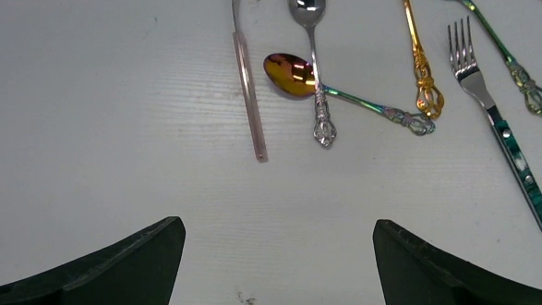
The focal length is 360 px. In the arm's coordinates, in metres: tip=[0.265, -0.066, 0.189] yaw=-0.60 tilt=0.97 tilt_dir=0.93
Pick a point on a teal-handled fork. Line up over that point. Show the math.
Teal-handled fork: at (463, 58)
Going straight down, the gripper lands at: (273, 221)
Gap right in the picture: about 0.174 m
Gap up in the picture: about 0.151 m
Picture right, in the arm's axes = (cos(yaw), sin(yaw)) = (cos(-0.60), sin(-0.60)) = (0.825, -0.565)
Picture up, in the arm's axes = (-sin(yaw), cos(yaw)) = (0.565, 0.825)
Move = gap right * picture right + gap up * picture up = 0.174 * (0.825, -0.565) + 0.151 * (0.565, 0.825) = (0.229, 0.026) m
Goal = tip + move = (0.265, -0.066) + (0.229, 0.026) = (0.494, -0.040) m
Length of the move = sqrt(0.229^2 + 0.026^2) = 0.230 m
Already lined up (within 0.02 m)? 0.230 >= 0.02, so no
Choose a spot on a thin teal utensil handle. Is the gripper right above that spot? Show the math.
Thin teal utensil handle: at (501, 128)
Going straight down, the gripper lands at: (273, 221)
Gap right in the picture: about 0.206 m
Gap up in the picture: about 0.084 m
Picture right, in the arm's axes = (cos(yaw), sin(yaw)) = (cos(-0.60), sin(-0.60)) = (0.825, -0.565)
Picture up, in the arm's axes = (-sin(yaw), cos(yaw)) = (0.565, 0.825)
Move = gap right * picture right + gap up * picture up = 0.206 * (0.825, -0.565) + 0.084 * (0.565, 0.825) = (0.217, -0.047) m
Goal = tip + move = (0.265, -0.066) + (0.217, -0.047) = (0.482, -0.113) m
Length of the move = sqrt(0.217^2 + (-0.047)^2) = 0.222 m
Lined up (within 0.02 m)? 0.222 >= 0.02, so no
